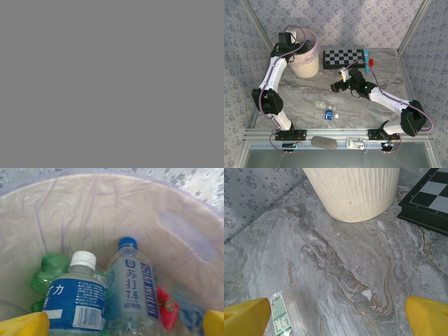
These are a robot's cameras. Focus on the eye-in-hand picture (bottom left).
If I want the fingers aimed exactly at the pink liner at pixel (113, 211), how do I shift them without going forward (mm)? 17 left, then 42 up
The pink liner at pixel (113, 211) — how far ahead of the fingertips along the approach axis (mm)? Just the number. 163
